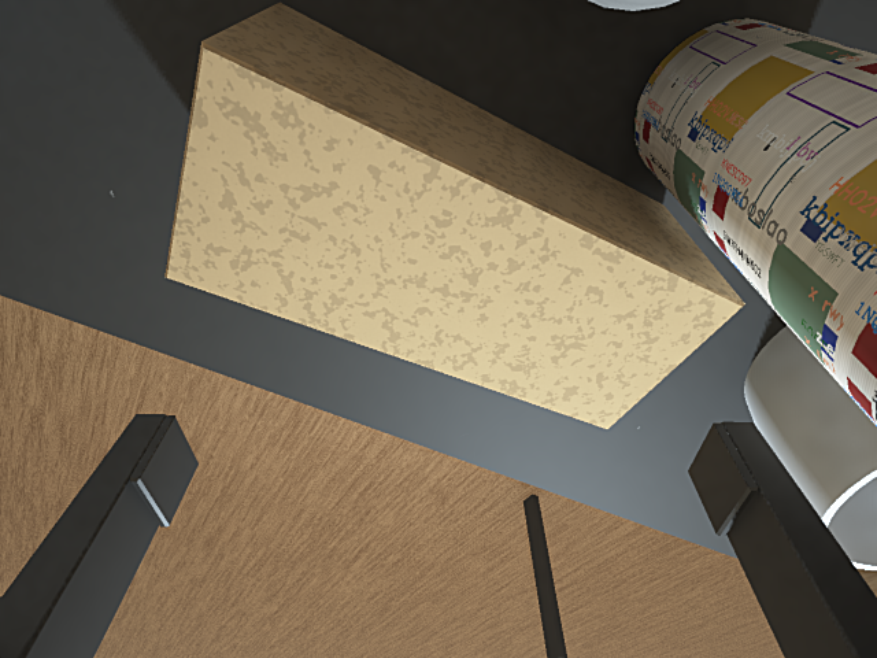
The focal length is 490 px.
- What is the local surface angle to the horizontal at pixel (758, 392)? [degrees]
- 82°
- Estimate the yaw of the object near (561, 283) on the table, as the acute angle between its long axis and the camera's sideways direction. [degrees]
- 26°
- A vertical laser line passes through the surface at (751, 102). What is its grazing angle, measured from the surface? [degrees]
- 0°
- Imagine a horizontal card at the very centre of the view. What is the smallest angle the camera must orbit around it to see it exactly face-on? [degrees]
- 40°
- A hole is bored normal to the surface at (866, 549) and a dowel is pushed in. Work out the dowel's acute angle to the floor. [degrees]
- 1°
